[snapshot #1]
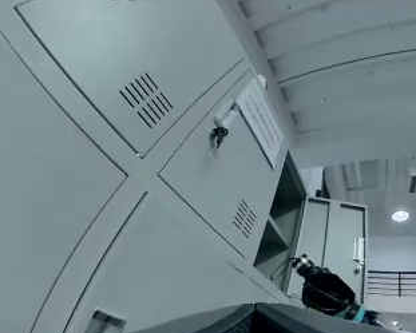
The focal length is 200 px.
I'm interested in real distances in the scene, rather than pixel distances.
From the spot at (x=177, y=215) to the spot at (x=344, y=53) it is 158 cm.
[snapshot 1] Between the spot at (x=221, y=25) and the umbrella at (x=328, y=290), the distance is 65 cm.
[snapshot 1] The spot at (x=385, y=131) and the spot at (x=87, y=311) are 182 cm apart.
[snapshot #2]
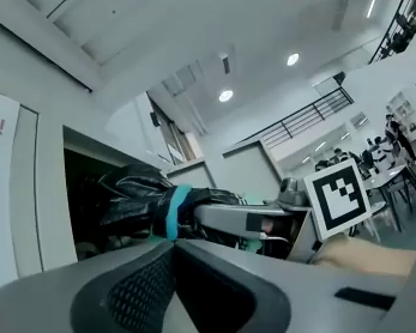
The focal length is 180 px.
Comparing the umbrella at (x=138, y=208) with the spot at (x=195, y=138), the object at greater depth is the spot at (x=195, y=138).
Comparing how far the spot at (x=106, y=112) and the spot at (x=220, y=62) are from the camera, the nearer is the spot at (x=106, y=112).
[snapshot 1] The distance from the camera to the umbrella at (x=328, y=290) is 28 cm.
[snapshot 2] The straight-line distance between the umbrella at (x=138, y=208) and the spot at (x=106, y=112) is 118 cm.
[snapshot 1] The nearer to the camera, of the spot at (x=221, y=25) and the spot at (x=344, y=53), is the spot at (x=221, y=25).
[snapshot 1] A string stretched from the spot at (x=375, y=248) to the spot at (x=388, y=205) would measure 172 cm.
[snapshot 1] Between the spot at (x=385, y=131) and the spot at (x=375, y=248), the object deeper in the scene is the spot at (x=375, y=248).
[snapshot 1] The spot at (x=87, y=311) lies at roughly 17 cm from the camera.
